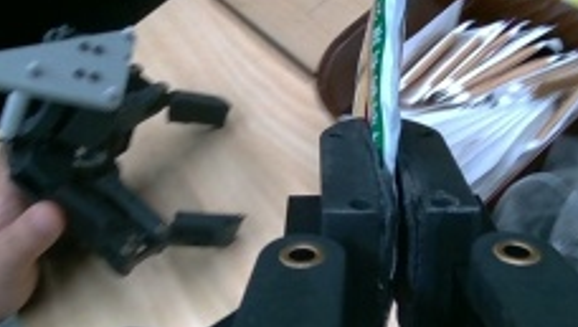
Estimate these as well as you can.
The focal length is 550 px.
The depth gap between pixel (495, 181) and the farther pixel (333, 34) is 7 in.
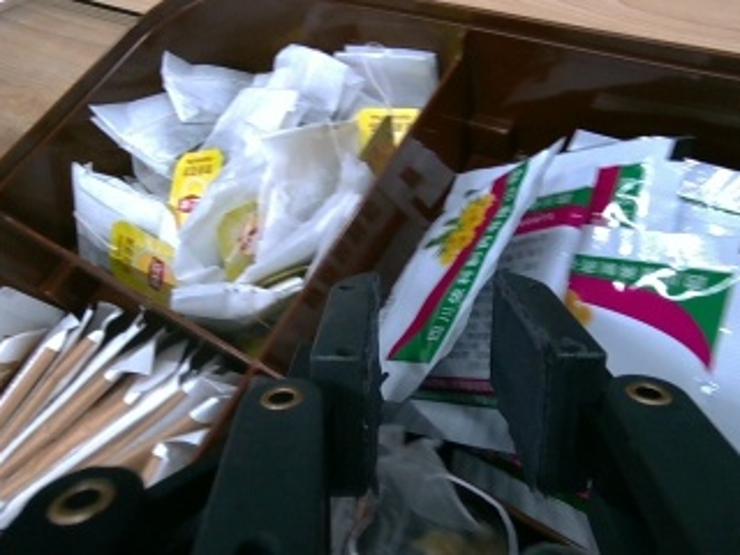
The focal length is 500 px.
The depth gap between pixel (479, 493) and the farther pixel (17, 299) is 3 in.
